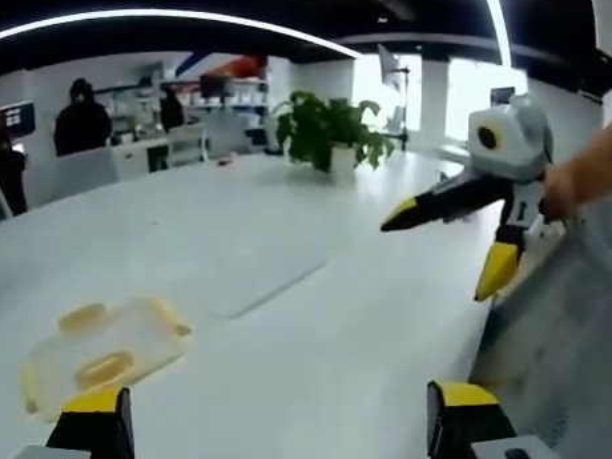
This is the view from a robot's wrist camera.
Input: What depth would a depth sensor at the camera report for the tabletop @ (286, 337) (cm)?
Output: 27.3 cm
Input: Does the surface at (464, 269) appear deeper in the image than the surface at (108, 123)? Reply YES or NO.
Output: NO
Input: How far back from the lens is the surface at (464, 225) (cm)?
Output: 61.6 cm
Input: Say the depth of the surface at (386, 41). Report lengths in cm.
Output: 470.9 cm
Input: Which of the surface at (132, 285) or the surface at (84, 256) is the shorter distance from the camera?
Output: the surface at (132, 285)
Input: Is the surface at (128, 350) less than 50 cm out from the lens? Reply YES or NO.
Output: YES
